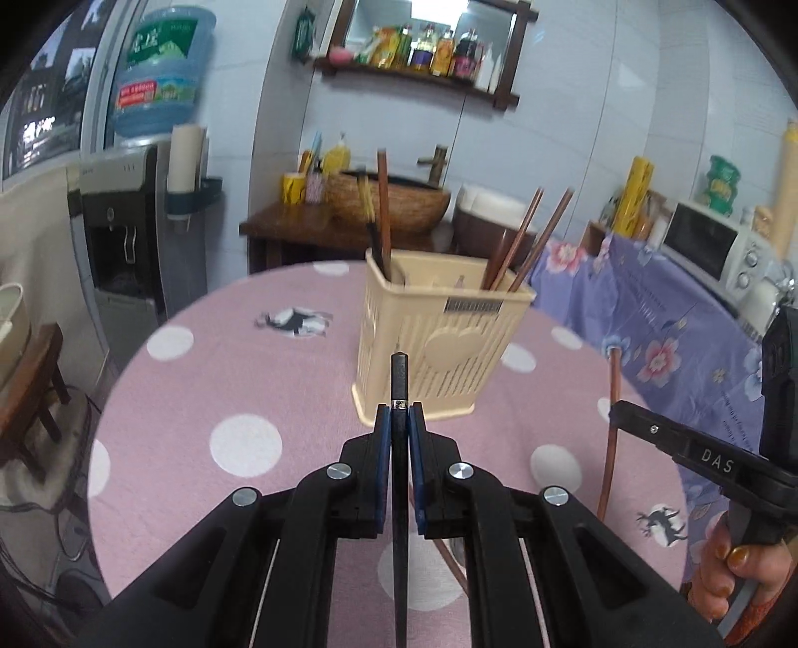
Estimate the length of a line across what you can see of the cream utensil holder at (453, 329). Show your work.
Physical size: about 17.0 cm
Edge pixels: (434, 419), (452, 255)
Size in the image = sqrt((452 - 434)^2 + (419 - 255)^2) = 165 px
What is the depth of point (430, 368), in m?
0.266
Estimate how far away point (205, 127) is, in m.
0.475
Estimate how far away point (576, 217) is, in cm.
112.6
